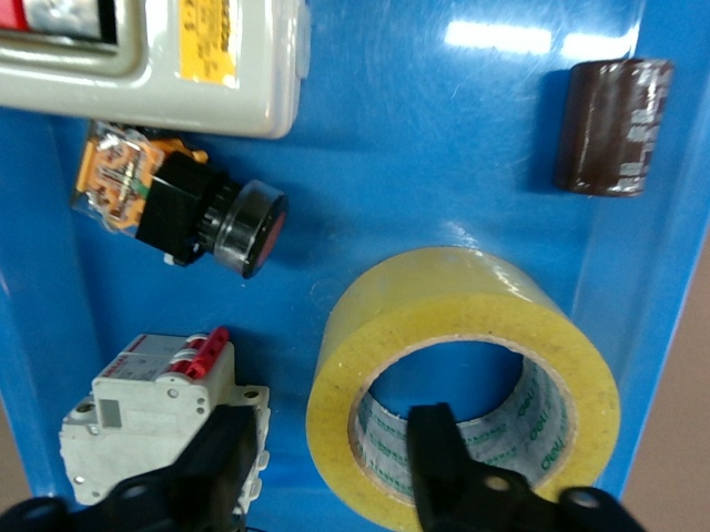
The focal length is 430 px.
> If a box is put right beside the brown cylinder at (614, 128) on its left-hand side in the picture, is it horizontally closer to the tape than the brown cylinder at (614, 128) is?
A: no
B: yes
B: yes
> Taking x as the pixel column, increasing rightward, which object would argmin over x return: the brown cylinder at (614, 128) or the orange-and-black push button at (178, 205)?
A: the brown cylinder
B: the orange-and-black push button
B: the orange-and-black push button
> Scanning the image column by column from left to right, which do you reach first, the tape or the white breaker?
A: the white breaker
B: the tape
A: the white breaker
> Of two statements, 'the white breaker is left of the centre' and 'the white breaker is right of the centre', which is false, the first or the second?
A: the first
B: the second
B: the second
